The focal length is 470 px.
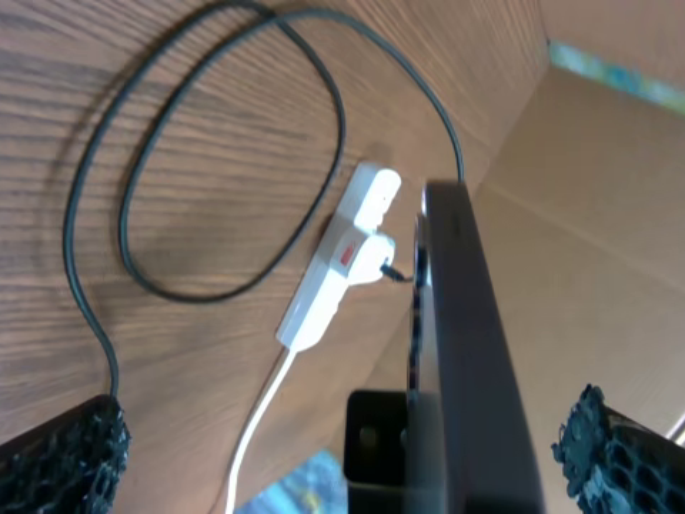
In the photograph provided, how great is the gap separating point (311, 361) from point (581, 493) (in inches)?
20.62

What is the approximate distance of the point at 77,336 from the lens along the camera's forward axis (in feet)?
0.926

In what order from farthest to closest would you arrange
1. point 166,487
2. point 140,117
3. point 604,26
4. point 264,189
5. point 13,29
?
1. point 604,26
2. point 166,487
3. point 264,189
4. point 140,117
5. point 13,29

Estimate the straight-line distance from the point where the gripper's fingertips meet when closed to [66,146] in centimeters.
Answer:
19.8

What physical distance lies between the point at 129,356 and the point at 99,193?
135mm

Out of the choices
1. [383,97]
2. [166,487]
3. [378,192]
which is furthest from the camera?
[166,487]

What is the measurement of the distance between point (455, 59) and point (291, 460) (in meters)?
0.646

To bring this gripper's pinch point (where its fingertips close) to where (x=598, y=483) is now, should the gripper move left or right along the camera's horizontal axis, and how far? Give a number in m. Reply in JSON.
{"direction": "right", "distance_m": 0.047}

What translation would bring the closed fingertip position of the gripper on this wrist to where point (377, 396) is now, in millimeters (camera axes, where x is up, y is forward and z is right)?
(-32, 123, 15)

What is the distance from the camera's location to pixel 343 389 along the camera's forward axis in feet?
2.556

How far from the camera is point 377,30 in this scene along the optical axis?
35.1 cm

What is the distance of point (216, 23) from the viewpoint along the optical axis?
0.243m

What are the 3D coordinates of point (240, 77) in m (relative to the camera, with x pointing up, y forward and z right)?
(0.106, 0.274, -0.060)

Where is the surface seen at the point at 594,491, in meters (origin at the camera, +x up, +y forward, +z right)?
(-0.045, 0.087, 0.048)

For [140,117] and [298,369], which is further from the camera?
[298,369]

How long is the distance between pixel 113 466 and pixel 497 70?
0.596 meters

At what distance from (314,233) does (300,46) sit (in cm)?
18.1

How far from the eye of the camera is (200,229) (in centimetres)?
31.6

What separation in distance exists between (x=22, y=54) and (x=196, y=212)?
0.437 feet

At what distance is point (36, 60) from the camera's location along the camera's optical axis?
19.0 centimetres

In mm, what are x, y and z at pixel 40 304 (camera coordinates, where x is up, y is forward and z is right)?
(-26, 251, -162)

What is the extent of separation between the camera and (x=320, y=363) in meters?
0.628

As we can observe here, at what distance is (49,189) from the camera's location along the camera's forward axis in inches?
8.75

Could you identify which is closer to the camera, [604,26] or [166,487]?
[166,487]

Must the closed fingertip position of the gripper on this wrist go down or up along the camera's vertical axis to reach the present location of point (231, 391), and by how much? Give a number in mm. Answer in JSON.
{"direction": "down", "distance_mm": 104}

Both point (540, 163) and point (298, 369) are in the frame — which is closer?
point (298, 369)

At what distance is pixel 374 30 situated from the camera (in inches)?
13.67
